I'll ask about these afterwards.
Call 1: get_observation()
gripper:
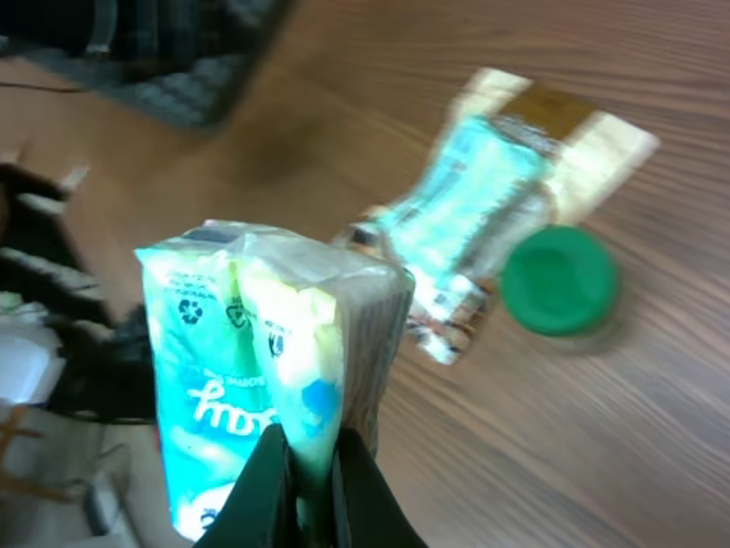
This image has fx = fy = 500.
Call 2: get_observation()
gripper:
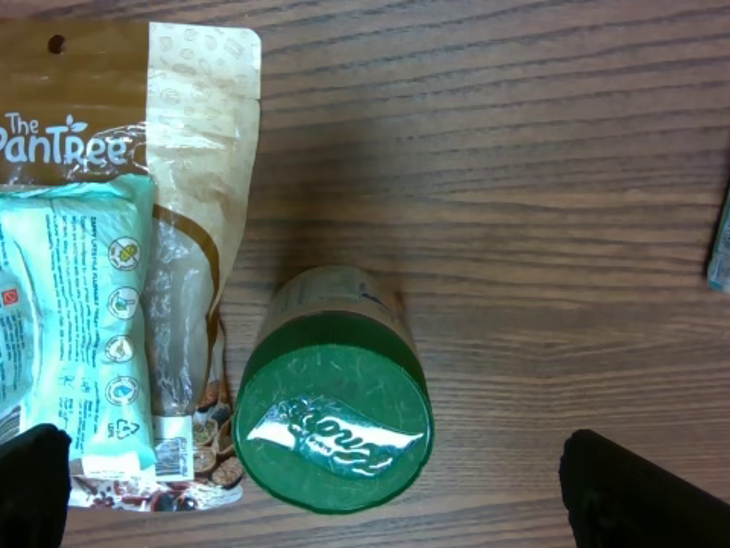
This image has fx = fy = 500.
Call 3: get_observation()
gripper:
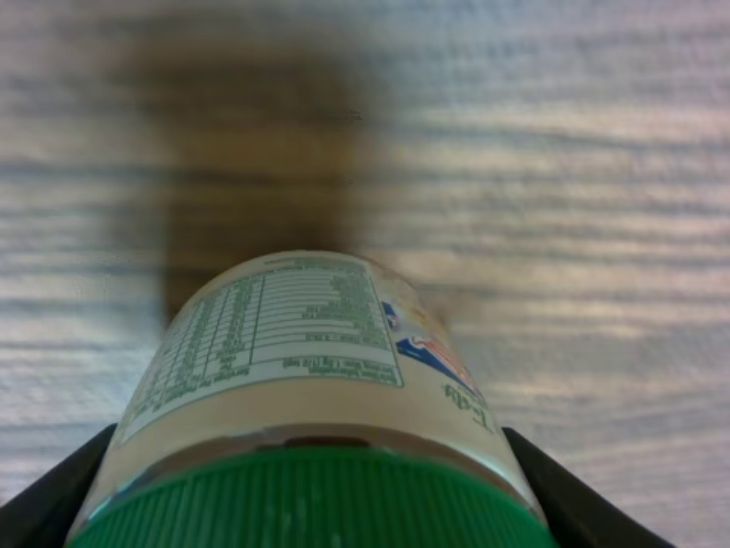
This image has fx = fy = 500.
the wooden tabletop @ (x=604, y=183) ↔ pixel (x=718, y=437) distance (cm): 9.0
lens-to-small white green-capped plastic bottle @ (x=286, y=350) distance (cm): 7.3
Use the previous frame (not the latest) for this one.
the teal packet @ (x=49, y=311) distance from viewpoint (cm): 17.6
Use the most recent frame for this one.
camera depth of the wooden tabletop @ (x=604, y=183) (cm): 11.2
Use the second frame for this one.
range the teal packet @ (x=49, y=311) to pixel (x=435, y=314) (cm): 16.5
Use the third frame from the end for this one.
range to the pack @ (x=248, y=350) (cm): 9.7
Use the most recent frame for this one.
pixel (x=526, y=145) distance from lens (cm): 10.6
